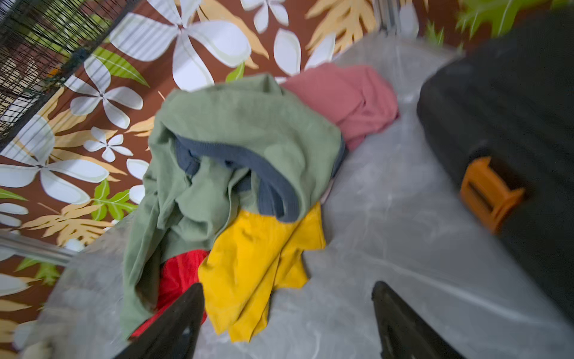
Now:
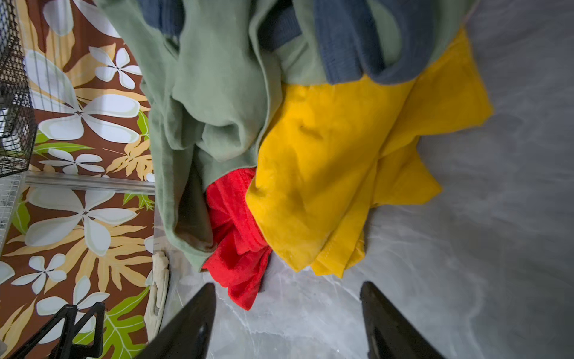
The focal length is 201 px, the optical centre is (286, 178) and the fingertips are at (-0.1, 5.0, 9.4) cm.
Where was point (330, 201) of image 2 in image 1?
[250, 279]
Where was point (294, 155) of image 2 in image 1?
[236, 247]
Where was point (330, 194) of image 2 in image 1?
[251, 274]
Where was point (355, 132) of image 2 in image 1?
[269, 241]
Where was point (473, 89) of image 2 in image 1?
[318, 232]
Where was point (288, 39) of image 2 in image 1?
[245, 190]
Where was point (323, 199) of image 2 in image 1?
[246, 277]
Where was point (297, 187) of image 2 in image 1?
[233, 267]
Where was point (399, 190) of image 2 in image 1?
[289, 278]
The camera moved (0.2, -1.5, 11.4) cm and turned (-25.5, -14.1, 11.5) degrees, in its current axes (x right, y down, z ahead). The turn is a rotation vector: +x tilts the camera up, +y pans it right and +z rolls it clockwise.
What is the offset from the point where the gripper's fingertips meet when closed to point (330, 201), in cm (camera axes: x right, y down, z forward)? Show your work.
Same point in image 1: (250, 279)
Lens distortion: small, but non-square pixels can throw off triangulation
Depth ≈ 12.6 cm
Right of the camera = (x - centre x) × depth / focal length = (330 - 286) × 12.6 / 201 = 2.8 cm
Down from the camera = (y - centre y) × depth / focal length = (201 - 178) × 12.6 / 201 = 1.4 cm
Offset = (right, down, depth) - fingertips = (2.8, 1.4, 12.6) - (-0.1, 5.0, 9.4) = (2.9, -3.6, 3.2) cm
Between the fingers? no
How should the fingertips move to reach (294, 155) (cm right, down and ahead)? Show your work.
Same point in image 1: (236, 247)
Lens distortion: small
Without the rotation = (236, 247) rotated by (25.5, 14.1, -11.5) degrees = (293, 158)
Disparity in y = 158 - 155 = 3 px, too small to triangulate
Depth ≈ 13.1 cm
Right of the camera = (x - centre x) × depth / focal length = (294 - 286) × 13.1 / 201 = 0.5 cm
Down from the camera = (y - centre y) × depth / focal length = (155 - 178) × 13.1 / 201 = -1.5 cm
Offset = (right, down, depth) - fingertips = (0.5, -1.5, 13.1) - (-0.1, 5.0, 9.4) = (0.6, -6.5, 3.7) cm
Between the fingers? no
